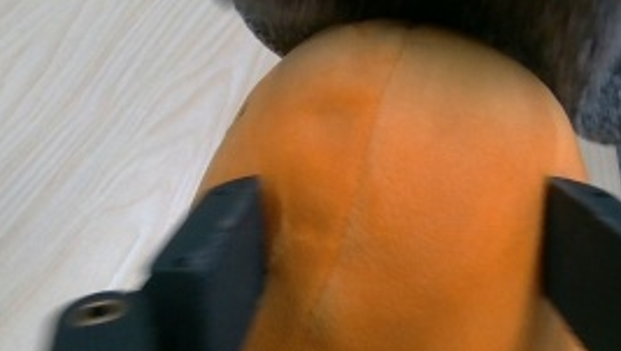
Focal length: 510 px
Question: In this picture, how far from the camera is the spot at pixel (245, 142)?
Answer: 96 millimeters from the camera.

Question: what depth is the spot at pixel (331, 96) at
Answer: About 88 millimeters from the camera.

Question: Distance of the spot at pixel (245, 142) relative to the spot at pixel (331, 96)?
Answer: Approximately 19 millimeters.

Question: the spot at pixel (589, 166) further from lens than the spot at pixel (480, 331)
Answer: yes

